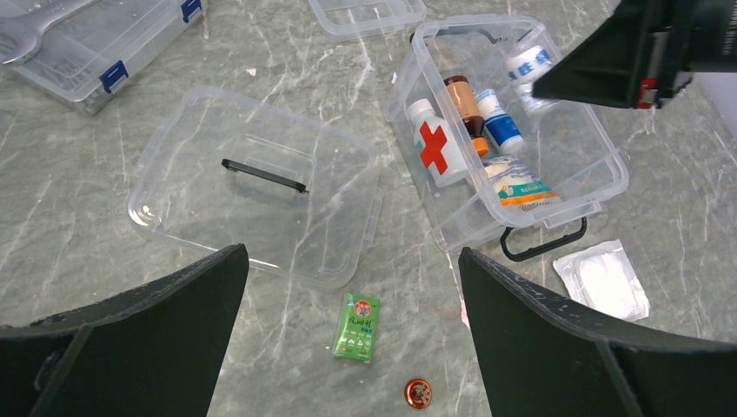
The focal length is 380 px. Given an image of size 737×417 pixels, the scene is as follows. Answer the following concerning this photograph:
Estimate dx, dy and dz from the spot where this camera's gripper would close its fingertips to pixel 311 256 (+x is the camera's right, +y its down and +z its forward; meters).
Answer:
(-0.050, 0.028, 0.227)

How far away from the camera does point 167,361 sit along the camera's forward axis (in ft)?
0.300

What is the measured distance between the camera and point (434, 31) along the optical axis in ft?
1.200

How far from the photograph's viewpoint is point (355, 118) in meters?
0.448

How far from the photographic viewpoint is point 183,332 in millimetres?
99

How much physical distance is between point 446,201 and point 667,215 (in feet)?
1.230

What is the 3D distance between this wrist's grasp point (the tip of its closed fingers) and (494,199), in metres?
0.195

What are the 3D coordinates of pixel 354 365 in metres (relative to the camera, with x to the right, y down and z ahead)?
(-0.012, 0.145, 0.350)

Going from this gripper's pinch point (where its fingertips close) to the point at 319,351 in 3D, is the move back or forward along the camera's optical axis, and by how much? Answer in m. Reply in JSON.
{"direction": "forward", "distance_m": 0.198}

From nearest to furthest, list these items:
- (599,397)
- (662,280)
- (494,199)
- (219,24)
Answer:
(599,397), (494,199), (219,24), (662,280)

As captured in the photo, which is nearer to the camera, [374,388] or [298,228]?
[374,388]

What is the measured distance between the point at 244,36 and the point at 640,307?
0.573 m

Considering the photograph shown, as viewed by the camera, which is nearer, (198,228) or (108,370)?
(108,370)

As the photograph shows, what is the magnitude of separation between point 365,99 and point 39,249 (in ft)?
1.171

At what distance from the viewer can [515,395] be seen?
9.4cm

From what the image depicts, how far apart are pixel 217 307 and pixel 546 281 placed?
411mm

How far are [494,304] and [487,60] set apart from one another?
16.55 inches

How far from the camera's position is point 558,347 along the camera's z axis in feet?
0.242

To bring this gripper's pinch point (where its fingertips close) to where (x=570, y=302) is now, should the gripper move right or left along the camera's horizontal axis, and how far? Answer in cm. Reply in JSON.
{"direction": "right", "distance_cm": 5.6}

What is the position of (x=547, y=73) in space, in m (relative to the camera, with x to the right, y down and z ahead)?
(0.151, -0.116, 0.314)

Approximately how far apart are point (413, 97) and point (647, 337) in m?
0.368

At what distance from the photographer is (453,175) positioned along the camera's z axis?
36.3 cm

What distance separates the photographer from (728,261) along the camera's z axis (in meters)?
0.526

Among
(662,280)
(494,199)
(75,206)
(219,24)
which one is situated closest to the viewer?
(494,199)

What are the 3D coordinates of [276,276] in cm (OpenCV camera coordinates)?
(-8.7, 6.3, 36.0)

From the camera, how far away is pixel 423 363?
368 millimetres

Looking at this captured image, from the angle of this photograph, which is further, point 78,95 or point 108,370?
point 78,95
